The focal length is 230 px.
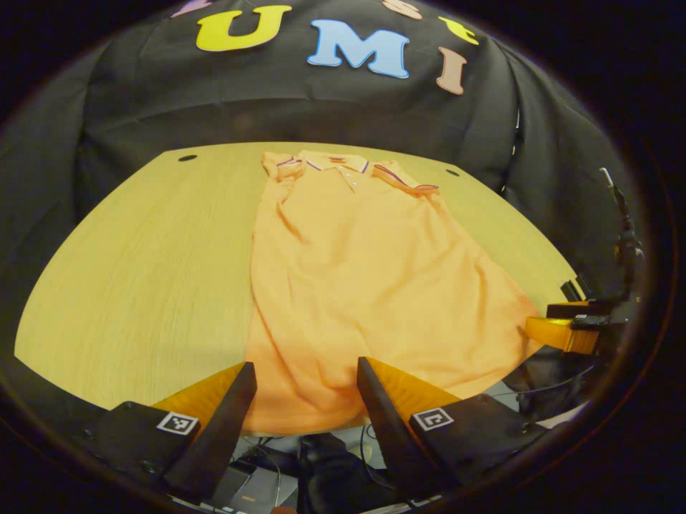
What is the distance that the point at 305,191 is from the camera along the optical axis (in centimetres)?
38.7

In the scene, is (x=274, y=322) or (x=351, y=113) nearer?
(x=274, y=322)

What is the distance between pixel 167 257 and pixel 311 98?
2.479 ft

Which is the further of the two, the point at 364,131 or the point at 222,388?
the point at 364,131

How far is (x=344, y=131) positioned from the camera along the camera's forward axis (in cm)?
72.5

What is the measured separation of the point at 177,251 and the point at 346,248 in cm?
21.4

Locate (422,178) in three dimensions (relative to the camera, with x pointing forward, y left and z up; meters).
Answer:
(0.586, -0.232, 0.247)

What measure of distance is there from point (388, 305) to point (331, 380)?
105 millimetres

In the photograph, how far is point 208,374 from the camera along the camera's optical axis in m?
0.136

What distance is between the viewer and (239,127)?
2.069 ft

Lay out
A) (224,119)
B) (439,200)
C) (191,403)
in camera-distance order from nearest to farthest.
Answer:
1. (191,403)
2. (439,200)
3. (224,119)

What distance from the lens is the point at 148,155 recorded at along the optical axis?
0.556 metres

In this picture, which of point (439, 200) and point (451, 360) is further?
point (439, 200)

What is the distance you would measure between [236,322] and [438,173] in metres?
0.756

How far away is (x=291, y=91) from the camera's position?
0.580m

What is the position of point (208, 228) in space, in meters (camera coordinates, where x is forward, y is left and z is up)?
(0.269, 0.181, 0.047)

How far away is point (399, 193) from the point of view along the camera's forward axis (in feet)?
1.470

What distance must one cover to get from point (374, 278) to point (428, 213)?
8.80 inches

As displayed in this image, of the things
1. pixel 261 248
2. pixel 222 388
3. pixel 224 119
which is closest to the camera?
pixel 222 388

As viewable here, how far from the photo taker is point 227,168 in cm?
44.8

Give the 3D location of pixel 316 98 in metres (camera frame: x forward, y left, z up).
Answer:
(0.615, 0.062, 0.633)

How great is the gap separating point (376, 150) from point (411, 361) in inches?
30.57

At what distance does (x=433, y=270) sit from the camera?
0.920ft
